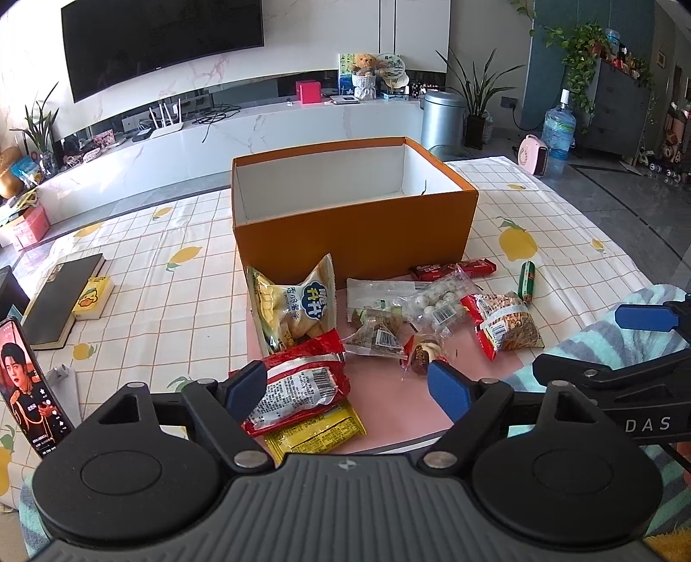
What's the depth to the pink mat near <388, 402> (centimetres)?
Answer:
29.4
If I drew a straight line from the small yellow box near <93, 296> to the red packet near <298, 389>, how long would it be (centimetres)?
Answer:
35.7
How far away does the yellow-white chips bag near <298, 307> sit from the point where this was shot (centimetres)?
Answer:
31.5
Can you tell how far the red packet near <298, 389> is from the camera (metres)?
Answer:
0.264
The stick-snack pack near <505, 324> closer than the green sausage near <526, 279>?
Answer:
Yes.
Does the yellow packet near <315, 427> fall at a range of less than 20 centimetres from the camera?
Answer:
No.
